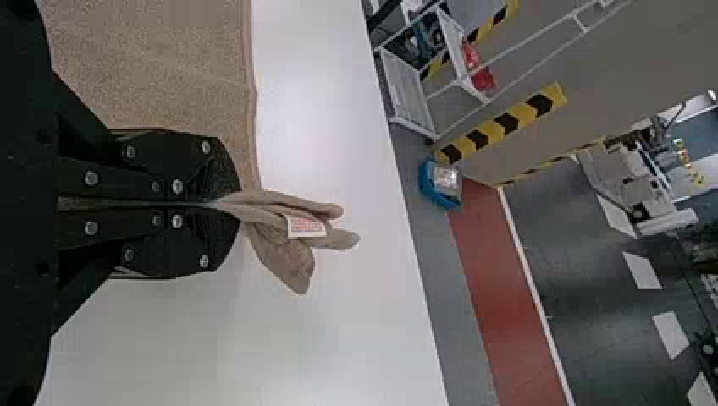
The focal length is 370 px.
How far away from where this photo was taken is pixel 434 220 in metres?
2.130

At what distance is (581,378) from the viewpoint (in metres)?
2.685

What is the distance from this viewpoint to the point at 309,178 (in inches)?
14.72

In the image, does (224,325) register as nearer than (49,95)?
No

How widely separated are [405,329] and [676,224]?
344.80 inches

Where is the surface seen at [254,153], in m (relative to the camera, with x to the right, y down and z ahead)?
(-0.098, -0.044, 0.330)

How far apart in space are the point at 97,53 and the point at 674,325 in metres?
7.722

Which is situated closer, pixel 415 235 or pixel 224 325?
pixel 224 325

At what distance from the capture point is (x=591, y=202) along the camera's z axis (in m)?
5.293

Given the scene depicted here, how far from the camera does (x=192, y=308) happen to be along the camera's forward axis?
0.809ft

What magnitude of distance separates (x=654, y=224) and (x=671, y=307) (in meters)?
1.640

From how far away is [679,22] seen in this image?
151.7 centimetres

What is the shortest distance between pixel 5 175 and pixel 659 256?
970.7cm

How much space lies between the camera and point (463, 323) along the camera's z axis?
1944 millimetres

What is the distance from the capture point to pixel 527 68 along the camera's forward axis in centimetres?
196.5

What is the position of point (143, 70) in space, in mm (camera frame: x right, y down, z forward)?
(-170, -101, 280)

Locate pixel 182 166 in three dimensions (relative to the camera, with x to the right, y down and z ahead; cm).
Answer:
(-8.1, -1.5, 16.2)

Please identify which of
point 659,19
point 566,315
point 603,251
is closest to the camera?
point 659,19

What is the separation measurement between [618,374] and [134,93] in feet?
13.632

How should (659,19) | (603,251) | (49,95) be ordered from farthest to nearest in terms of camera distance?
(603,251)
(659,19)
(49,95)

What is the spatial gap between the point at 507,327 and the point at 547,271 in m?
1.052

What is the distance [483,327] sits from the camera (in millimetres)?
2077

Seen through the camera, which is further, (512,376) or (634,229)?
(634,229)
